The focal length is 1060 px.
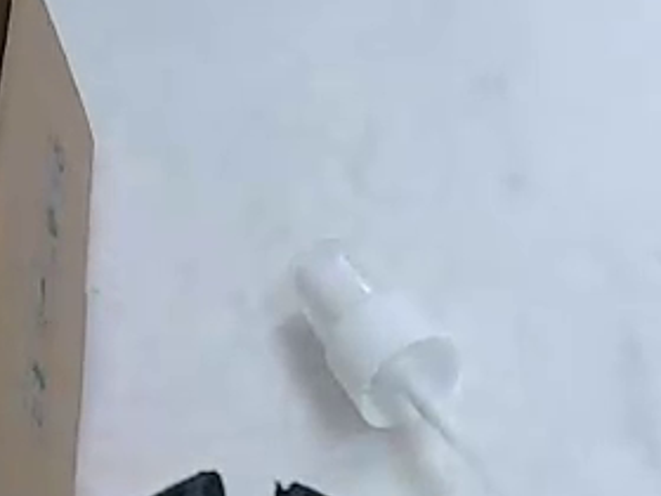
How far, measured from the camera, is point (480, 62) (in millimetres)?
328

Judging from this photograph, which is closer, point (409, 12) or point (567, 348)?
point (567, 348)

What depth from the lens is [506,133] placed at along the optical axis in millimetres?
306

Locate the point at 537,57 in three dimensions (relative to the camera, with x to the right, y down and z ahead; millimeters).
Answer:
(61, -56, 326)

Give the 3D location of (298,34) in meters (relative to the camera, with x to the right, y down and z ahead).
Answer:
(-0.010, -0.067, 0.346)

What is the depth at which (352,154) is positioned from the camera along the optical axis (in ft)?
1.00

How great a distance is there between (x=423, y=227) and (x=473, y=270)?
0.02 m

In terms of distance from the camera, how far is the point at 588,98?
1.018 feet

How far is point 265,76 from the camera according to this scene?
33.2 centimetres

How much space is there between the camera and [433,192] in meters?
0.29

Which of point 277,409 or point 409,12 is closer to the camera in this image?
point 277,409

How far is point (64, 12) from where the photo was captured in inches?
14.89

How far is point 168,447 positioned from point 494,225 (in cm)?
10.4

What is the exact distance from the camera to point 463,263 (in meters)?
0.27

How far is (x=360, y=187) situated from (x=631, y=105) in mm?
80

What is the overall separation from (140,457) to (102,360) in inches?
1.29

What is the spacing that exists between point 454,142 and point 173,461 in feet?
0.41

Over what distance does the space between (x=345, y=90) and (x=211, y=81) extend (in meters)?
0.04

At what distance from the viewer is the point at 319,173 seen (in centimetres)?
30.1

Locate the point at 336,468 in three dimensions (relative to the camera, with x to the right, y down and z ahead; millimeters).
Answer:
(1, 49, 232)
